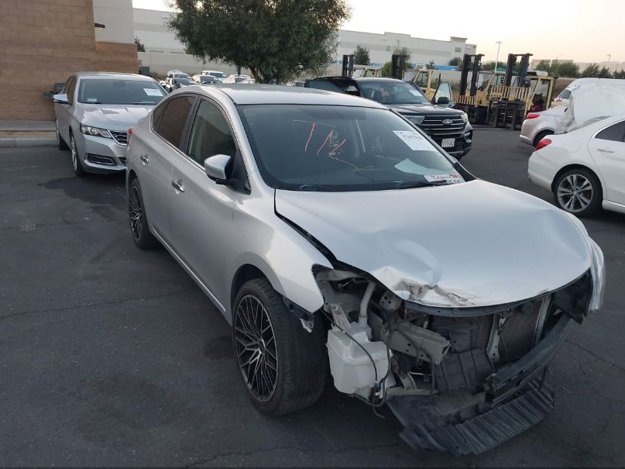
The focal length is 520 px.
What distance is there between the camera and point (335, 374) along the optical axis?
2.43 meters

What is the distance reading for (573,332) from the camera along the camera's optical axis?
4123mm

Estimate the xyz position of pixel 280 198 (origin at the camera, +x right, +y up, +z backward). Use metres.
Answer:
(-0.18, 0.21, -3.00)

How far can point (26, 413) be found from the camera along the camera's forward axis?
2916 millimetres

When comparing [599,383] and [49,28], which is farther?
[49,28]

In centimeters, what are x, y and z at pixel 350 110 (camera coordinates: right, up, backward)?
(30, 97, -407)

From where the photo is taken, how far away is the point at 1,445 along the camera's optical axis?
2.66 meters

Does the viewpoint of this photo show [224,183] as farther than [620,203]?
No

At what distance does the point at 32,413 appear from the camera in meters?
2.92

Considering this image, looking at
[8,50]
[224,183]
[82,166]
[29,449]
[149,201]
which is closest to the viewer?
[29,449]

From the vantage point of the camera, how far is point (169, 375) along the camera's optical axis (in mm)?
3349

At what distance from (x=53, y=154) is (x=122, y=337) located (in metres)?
8.31

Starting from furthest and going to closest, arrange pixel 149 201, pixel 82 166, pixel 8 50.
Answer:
pixel 8 50 → pixel 82 166 → pixel 149 201

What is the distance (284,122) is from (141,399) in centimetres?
204

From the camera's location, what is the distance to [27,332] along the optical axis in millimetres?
3789

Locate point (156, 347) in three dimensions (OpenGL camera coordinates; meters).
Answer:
(-1.10, -0.80, -3.67)

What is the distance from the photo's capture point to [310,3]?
641 inches

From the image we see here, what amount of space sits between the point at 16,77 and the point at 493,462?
15.9 metres

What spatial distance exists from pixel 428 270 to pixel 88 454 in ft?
6.35

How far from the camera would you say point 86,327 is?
390cm

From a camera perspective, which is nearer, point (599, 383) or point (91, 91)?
point (599, 383)

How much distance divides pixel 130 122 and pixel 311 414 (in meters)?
6.44

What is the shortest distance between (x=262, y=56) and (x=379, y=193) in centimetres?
1483
